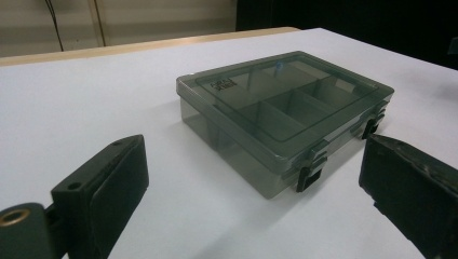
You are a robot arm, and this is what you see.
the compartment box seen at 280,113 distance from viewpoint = 196 mm
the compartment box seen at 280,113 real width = 191 mm
